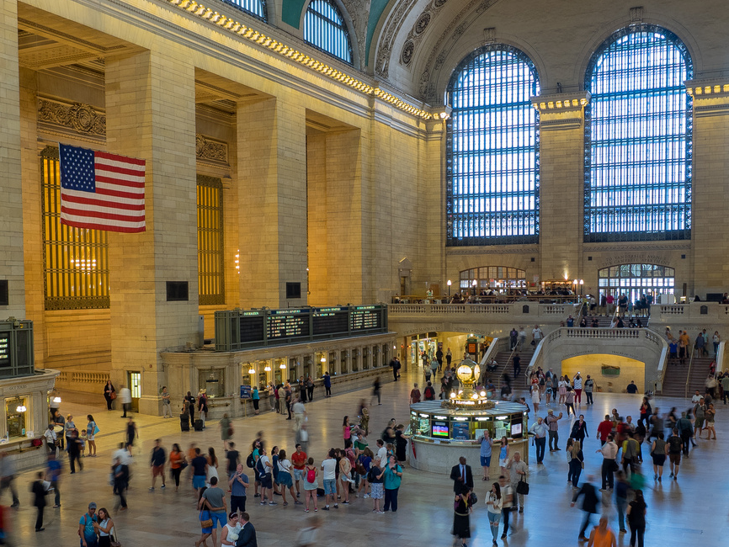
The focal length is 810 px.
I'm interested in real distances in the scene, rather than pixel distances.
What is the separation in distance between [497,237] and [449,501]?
3382cm

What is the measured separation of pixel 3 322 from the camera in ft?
61.1

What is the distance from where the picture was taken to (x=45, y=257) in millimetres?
31270

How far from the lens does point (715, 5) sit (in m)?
42.2

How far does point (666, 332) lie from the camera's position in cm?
3321

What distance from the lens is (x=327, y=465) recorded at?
14670 mm

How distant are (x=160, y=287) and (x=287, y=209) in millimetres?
9004

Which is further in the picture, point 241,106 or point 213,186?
point 213,186

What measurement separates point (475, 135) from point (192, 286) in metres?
25.5

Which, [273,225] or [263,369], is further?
[273,225]

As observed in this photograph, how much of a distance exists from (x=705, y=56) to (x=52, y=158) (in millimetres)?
32037

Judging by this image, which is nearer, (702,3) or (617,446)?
(617,446)

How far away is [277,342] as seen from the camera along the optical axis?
28.7 m

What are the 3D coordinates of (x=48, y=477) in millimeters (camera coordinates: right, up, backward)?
(-5681, -3672, -14322)

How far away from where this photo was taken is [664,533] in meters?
12.9

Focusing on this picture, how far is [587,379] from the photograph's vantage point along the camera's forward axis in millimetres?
27138

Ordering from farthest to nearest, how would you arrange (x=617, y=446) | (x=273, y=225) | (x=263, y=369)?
(x=273, y=225) → (x=263, y=369) → (x=617, y=446)

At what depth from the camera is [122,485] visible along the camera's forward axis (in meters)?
14.3

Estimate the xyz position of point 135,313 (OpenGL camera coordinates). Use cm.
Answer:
(-734, -131, -2601)

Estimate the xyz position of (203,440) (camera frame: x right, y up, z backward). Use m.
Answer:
(-4.28, -4.45, -21.23)

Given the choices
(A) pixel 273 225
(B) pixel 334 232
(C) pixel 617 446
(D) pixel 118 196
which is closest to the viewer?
(C) pixel 617 446

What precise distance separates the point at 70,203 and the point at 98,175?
1.23 meters

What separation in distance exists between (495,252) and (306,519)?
35.3 m
